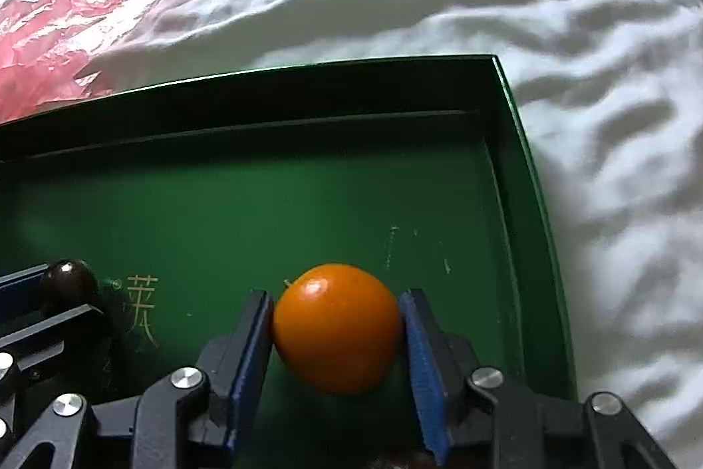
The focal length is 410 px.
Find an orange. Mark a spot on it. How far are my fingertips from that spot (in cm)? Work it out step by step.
Where the fingertips would meet: pixel (339, 306), depth ≈ 12.9 cm
Orange: pixel (338, 325), depth ≈ 10.1 cm
Forward = object depth − fingertip depth = 10.1 − 12.9 = -2.8 cm
Right of the fingertips ≈ -0.1 cm
Down from the fingertips ≈ -0.3 cm
Total distance = √(forward² + right² + down²) = √((-2.8)² + (-0.1)² + (-0.3)²) = 2.8 cm
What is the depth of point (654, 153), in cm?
13.8
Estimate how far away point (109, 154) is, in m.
0.19
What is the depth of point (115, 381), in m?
0.13
